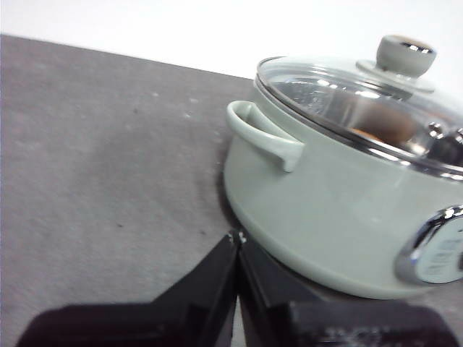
Operator: to reach the pot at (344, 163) do the jaws go right?
Robot: Yes.
Operator: Would the hand remain short of the pot following a 0.14 metres forward move along its axis?
Robot: No.
Operator: How far should the fingers shift up or down, in the wrist frame, to be in line with the pot?
Robot: Approximately 0.003 metres up.
